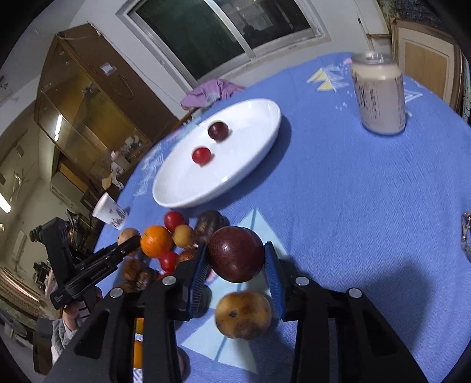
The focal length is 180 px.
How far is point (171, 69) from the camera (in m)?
1.100
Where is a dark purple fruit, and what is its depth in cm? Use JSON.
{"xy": [235, 258], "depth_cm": 10.6}
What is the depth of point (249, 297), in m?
0.114
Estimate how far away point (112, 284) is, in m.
0.276
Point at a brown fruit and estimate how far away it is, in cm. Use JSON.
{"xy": [243, 315], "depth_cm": 10.4}
